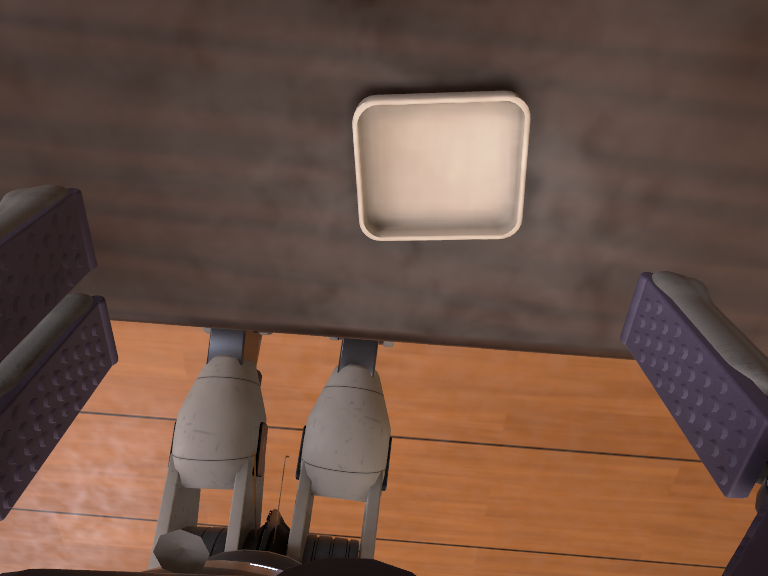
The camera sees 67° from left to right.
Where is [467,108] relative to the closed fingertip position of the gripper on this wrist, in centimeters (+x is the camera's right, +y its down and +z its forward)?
(4.0, -7.9, 12.0)

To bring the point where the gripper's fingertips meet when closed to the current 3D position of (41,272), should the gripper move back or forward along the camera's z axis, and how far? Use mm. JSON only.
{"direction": "back", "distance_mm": 25}

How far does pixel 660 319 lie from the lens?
120 millimetres

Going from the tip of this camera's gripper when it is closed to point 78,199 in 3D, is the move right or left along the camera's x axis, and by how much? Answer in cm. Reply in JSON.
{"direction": "left", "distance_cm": 5.9}

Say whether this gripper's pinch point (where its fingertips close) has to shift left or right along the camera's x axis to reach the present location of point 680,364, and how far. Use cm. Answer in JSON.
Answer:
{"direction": "right", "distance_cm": 6.1}

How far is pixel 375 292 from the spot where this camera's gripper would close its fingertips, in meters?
0.172

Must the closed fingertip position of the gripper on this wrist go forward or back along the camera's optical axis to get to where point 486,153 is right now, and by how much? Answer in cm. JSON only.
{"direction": "forward", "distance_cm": 12.9}

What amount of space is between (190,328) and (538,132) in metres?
1.151

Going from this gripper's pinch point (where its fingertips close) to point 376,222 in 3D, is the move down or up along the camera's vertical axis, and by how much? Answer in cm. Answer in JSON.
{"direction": "up", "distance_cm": 3.3}

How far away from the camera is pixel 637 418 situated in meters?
1.343

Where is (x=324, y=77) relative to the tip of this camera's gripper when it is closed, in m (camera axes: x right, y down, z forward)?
(-0.022, -0.093, 0.119)

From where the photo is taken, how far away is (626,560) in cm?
159.8

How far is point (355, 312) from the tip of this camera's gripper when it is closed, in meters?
0.180

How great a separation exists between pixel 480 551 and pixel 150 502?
922 mm

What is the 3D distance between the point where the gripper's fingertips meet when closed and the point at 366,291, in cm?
17.2

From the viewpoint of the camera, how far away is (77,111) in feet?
0.869

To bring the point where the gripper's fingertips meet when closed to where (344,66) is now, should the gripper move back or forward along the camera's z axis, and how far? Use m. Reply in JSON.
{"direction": "forward", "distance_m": 0.116}

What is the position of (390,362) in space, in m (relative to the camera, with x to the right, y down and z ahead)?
(0.015, 0.168, 1.301)

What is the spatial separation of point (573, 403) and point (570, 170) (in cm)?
116.6

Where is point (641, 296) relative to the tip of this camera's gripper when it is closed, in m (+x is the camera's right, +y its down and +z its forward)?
(0.061, 0.001, -0.004)
